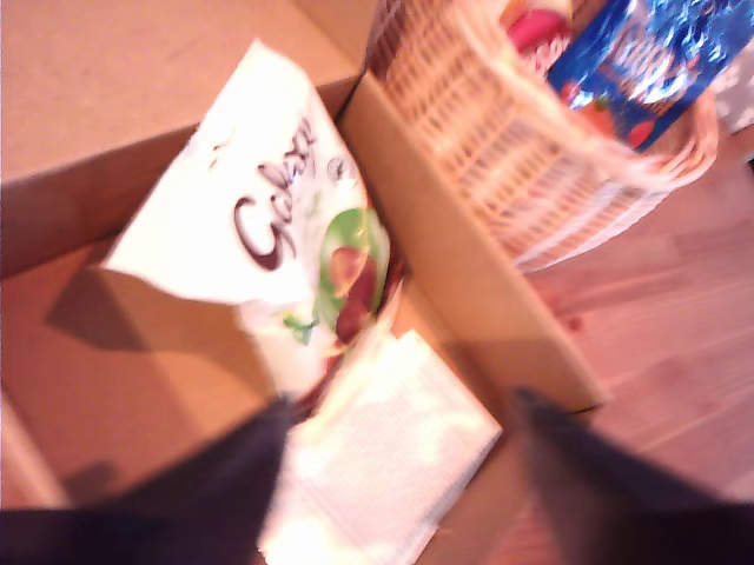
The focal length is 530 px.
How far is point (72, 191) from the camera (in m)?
0.196
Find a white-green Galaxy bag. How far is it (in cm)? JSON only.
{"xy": [284, 225], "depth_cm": 20.4}
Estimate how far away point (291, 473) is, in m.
0.235
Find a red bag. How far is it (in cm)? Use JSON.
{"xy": [536, 24], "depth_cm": 25.2}
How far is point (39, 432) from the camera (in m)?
0.201
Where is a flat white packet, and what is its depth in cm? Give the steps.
Pixel: (389, 460)
Edge pixels: (305, 423), (442, 516)
Apparent size = sqrt((442 - 305)**2 + (516 - 423)**2) = 166 px
Actual size ~ 8.3 cm
Distance from the camera = focal length * actual size / apparent size = 530 * 8.3 / 166 = 26.5 cm
